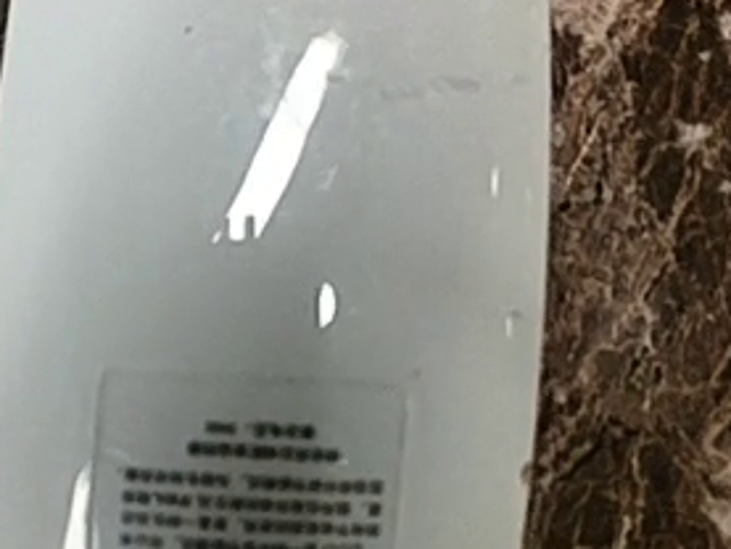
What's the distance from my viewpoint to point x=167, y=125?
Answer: roughly 81 millimeters
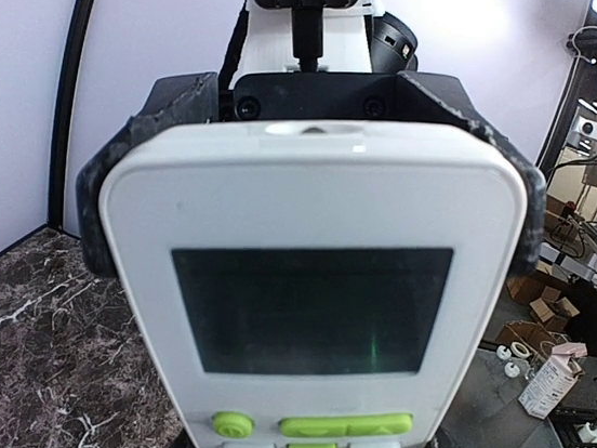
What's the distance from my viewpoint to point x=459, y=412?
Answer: roughly 585 millimeters
